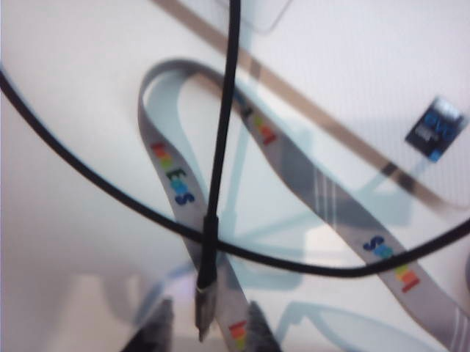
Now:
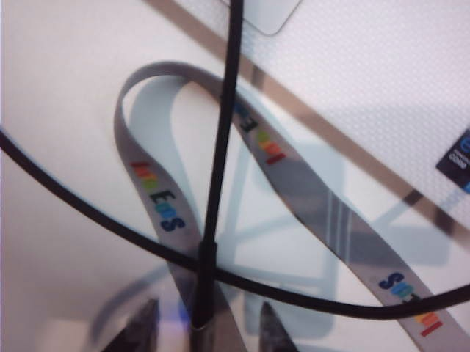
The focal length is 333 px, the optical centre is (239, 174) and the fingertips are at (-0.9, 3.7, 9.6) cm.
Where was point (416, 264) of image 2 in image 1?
[393, 228]
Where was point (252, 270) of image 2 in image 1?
[249, 240]
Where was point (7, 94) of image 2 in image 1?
[43, 87]
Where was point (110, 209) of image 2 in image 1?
[132, 186]
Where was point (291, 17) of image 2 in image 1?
[282, 15]
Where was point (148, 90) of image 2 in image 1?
[163, 82]
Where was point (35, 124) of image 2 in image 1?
[68, 113]
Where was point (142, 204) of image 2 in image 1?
[160, 181]
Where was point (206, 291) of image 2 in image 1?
[209, 259]
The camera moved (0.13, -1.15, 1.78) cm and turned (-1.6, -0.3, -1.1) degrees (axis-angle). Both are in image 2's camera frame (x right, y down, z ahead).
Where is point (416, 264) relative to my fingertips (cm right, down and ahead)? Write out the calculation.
Match in image 1: (393, 228)
Lens distortion: small
Corrected for the turn = (393, 228) rotated by (1.6, 0.3, 1.1) degrees = (393, 222)
Shift in y = 222 - 264 = -42 px
Pixels from centre = 222 - 174 = 48 px
Depth = (focal length * move down - pixels from centre * move ahead) / shift = (333 * (-1.15) - 48 * 1.78) / (-42) = (-382.95 - 85.44) / (-42) = -468.39 / (-42) = 11.2 cm
Right of the camera = (x - centre x) * depth / focal length = (416 - 239) * 11.2 / 333 = 6.0 cm
Down from the camera = (y - centre y) * depth / focal length = (264 - 174) * 11.2 / 333 = 3.0 cm
Offset = (right, down, depth) - fingertips = (6.0, 3.0, 11.2) - (-0.9, 3.7, 9.6) = (6.9, -0.7, 1.6) cm
Would the fingertips close on that exact spot? no
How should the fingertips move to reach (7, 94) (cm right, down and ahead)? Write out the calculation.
Match in image 1: (43, 87)
Lens distortion: small
Corrected for the turn = (43, 87) rotated by (1.6, 0.3, 1.1) degrees = (46, 74)
Shift in x = 46 - 7 = 39 px
Pixels from centre = 46 - 239 = -193 px
Depth = (focal length * move right - pixels from centre * move ahead) / shift = (333 * 0.13 - (-193) * 1.78) / 39 = (43.29 - (-343.54)) / 39 = 386.83 / 39 = 9.9 cm
Right of the camera = (x - centre x) * depth / focal length = (7 - 239) * 9.9 / 333 = -6.9 cm
Down from the camera = (y - centre y) * depth / focal length = (94 - 174) * 9.9 / 333 = -2.4 cm
Offset = (right, down, depth) - fingertips = (-6.9, -2.4, 9.9) - (-0.9, 3.7, 9.6) = (-6.0, -6.1, 0.3) cm
Would the fingertips close on that exact spot? no
